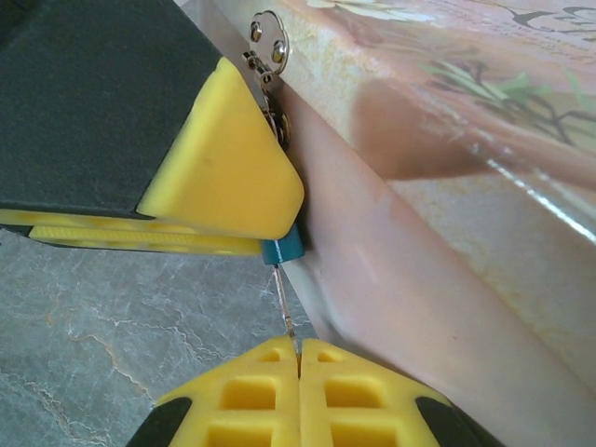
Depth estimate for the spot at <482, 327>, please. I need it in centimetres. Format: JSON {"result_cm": 5.2}
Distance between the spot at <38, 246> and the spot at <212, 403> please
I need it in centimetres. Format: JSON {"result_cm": 34.2}
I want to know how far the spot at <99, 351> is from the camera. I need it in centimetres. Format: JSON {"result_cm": 23.7}
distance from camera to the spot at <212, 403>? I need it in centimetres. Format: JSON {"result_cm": 6.3}
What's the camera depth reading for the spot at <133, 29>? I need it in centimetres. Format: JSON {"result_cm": 6.5}
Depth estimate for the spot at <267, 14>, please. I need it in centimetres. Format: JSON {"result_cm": 8.6}
